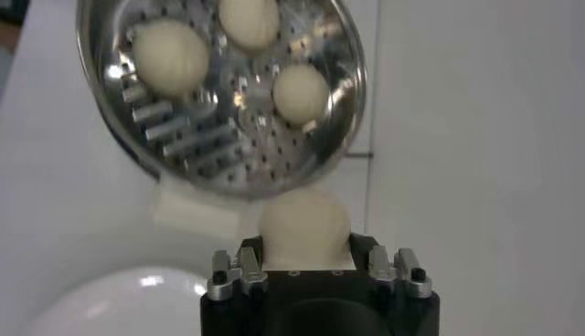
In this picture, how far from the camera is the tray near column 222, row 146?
35.6 cm

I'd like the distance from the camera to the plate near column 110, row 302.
40.7 cm

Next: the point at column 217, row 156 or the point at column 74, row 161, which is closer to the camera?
the point at column 217, row 156

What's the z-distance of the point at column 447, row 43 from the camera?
52.8 cm

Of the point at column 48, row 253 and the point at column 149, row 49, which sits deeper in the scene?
the point at column 48, row 253

